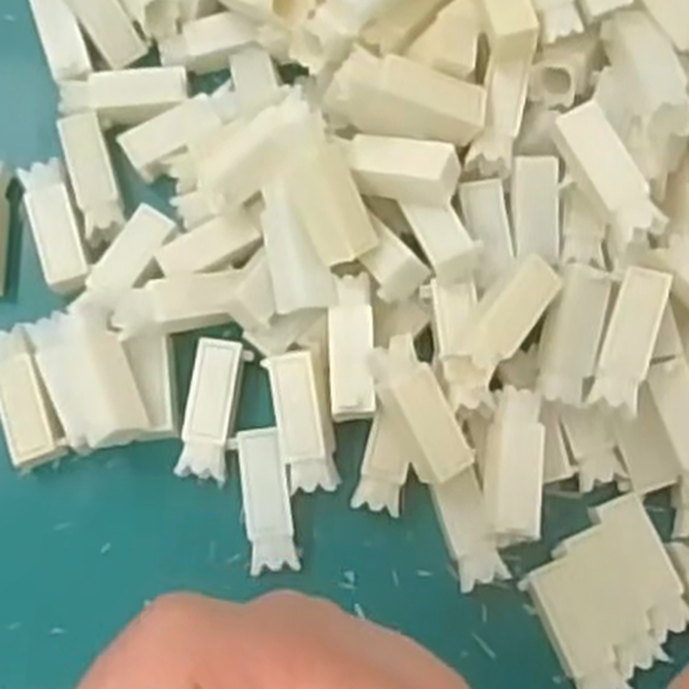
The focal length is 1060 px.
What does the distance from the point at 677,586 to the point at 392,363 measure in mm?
155

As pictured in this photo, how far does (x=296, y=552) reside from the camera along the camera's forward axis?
1.515ft

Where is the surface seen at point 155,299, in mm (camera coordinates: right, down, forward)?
(-82, -20, 464)

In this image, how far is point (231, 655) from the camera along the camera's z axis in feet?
0.43

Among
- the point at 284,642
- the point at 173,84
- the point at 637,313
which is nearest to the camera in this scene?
the point at 284,642

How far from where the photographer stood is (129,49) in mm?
516

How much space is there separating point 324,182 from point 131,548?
0.598 feet

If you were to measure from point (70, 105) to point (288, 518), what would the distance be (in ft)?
0.73

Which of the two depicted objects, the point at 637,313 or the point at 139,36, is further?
the point at 139,36

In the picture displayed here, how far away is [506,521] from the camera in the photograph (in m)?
0.43

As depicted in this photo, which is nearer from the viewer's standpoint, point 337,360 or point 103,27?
point 337,360

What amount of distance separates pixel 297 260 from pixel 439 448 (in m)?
0.10

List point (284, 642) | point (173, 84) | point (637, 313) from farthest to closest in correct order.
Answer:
point (173, 84) → point (637, 313) → point (284, 642)

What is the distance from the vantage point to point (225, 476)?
47.5cm

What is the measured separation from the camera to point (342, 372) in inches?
17.91

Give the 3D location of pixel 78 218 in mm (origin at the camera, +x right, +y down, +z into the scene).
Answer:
(-124, -59, 496)

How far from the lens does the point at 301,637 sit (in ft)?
0.45

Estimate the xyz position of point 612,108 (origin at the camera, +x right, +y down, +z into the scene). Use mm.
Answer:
(118, -104, 461)

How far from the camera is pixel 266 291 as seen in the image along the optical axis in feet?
1.53

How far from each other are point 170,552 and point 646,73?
0.955 ft

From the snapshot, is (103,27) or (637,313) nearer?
(637,313)

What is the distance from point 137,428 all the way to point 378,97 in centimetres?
17.3

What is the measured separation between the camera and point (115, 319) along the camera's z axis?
46.7cm
